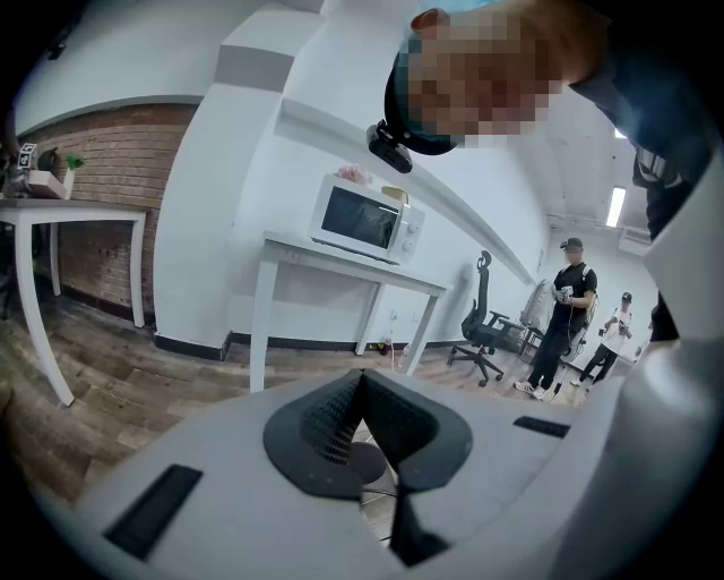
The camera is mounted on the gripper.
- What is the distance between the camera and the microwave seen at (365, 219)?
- The microwave seen at (365, 219) sits 60.8 cm from the camera.
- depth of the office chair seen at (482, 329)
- The office chair seen at (482, 329) sits 145.7 cm from the camera.
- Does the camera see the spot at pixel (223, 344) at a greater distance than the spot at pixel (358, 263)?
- yes
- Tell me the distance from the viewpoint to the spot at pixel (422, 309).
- Measured from the camera, the spot at pixel (422, 309) is 157.9 cm away.
